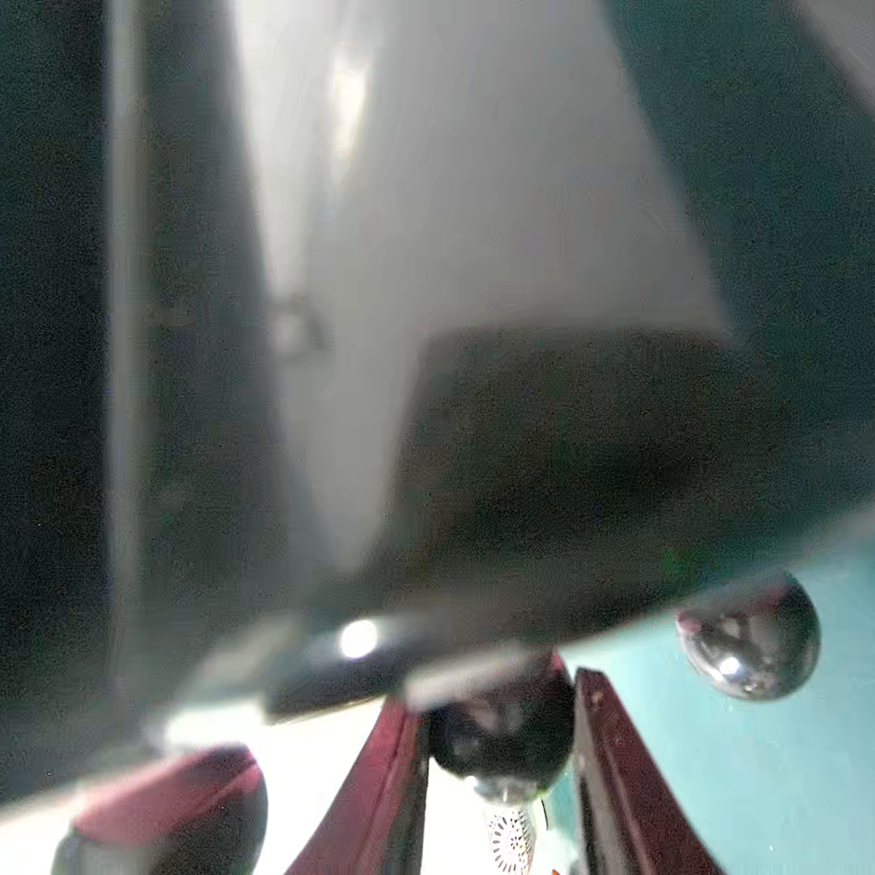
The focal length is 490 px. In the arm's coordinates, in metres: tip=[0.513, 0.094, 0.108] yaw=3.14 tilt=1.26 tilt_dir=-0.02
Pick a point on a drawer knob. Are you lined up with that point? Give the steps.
Drawer knob: at (502, 747)
Spot straight below the gripper: (697, 644)
Error right in the picture ≈ 0.010 m (measured parallel to the ground, though from here the point appears left of the landing spot)
Error up in the picture ≈ 0.003 m
Picture right, in the arm's axes = (cos(yaw), sin(yaw)) = (cos(3.14), sin(3.14)) = (-1.000, 0.002)
Picture up, in the arm's axes = (-sin(yaw), cos(yaw)) = (-0.002, -1.000)
Move = error right × picture right + error up × picture up = 0.010 × (-1.000, 0.002) + 0.003 × (-0.002, -1.000) = (-0.010, -0.003) m
New position = tip + move = (0.513, 0.094) + (-0.010, -0.003) = (0.503, 0.091) m
Length of the move = √((-0.010)² + (-0.003)²) = 0.010 m
Lined up (within 0.02 m)? 0.010 < 0.02, so yes
